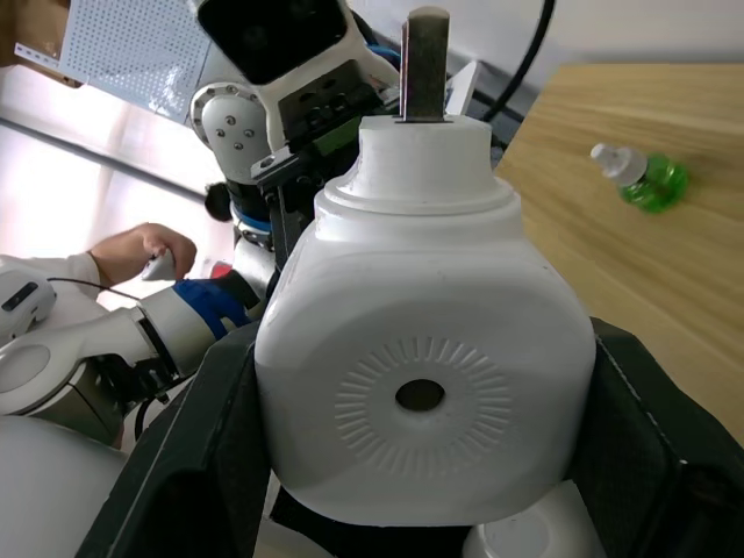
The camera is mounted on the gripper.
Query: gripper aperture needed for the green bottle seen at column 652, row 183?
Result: I'd estimate 4 centimetres.
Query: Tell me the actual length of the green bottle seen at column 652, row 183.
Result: Best guess, 8 centimetres.
